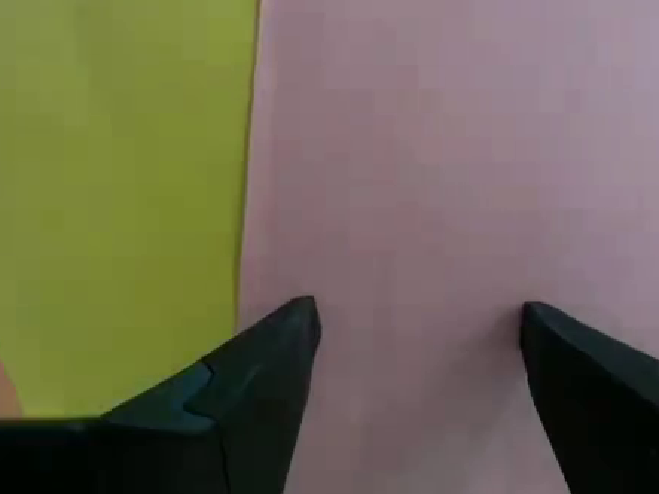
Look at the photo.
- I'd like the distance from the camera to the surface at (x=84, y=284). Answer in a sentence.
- Seen from the camera, the surface at (x=84, y=284) lies at a depth of 11.2 cm.
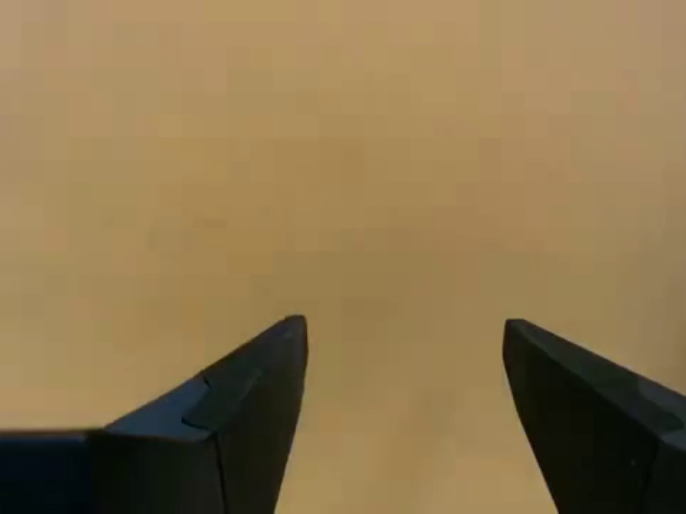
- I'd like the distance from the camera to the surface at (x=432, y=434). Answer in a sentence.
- Seen from the camera, the surface at (x=432, y=434) lies at a depth of 14.7 cm.
